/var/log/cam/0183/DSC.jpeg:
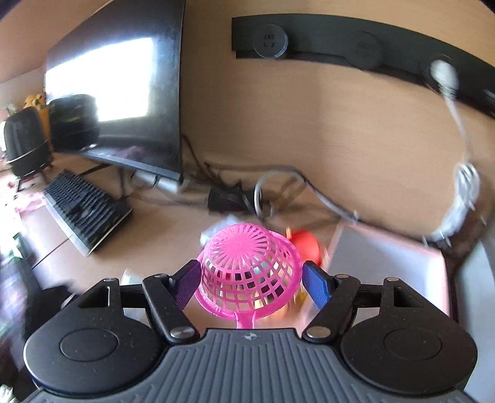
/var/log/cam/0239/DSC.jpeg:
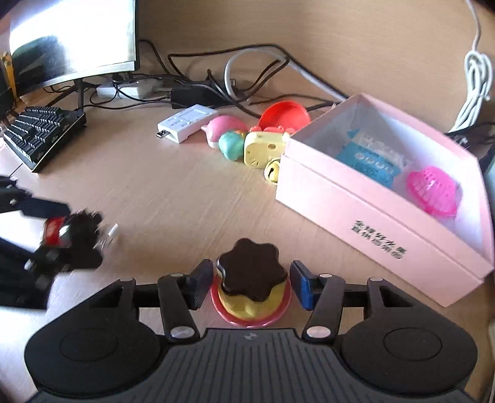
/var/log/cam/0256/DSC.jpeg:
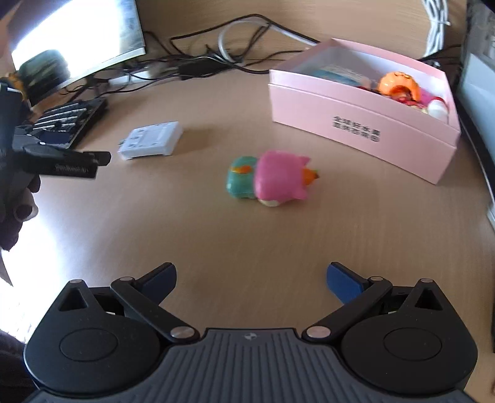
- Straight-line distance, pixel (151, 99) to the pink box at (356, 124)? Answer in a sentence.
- The distance separating pixel (151, 99) and the pink box at (356, 124) is roughly 356 millimeters.
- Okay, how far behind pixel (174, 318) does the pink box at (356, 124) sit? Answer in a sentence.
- Taking pixel (174, 318) as the reference, the pink box at (356, 124) is farther away by 128 millimeters.
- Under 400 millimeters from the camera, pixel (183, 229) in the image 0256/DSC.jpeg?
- yes
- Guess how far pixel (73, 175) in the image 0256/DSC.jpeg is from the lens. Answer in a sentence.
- The estimated depth of pixel (73, 175) in the image 0256/DSC.jpeg from the camera is 173 millimeters.
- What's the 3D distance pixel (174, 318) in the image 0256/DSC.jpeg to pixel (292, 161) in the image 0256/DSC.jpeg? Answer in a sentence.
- The distance separating pixel (174, 318) in the image 0256/DSC.jpeg and pixel (292, 161) in the image 0256/DSC.jpeg is roughly 141 millimeters.
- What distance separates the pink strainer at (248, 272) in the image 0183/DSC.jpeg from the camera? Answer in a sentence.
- From the look of it, the pink strainer at (248, 272) in the image 0183/DSC.jpeg is 119 millimeters from the camera.
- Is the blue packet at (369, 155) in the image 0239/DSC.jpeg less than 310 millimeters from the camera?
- yes
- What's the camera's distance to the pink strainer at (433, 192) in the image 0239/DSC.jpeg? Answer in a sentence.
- The depth of the pink strainer at (433, 192) in the image 0239/DSC.jpeg is 207 millimeters.
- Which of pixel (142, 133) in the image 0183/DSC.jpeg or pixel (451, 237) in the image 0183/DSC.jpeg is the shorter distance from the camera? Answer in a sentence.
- Comparing pixel (142, 133) in the image 0183/DSC.jpeg with pixel (451, 237) in the image 0183/DSC.jpeg, the nearer to the camera is pixel (451, 237) in the image 0183/DSC.jpeg.
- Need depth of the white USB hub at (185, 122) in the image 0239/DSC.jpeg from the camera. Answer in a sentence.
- From the look of it, the white USB hub at (185, 122) in the image 0239/DSC.jpeg is 274 millimeters from the camera.
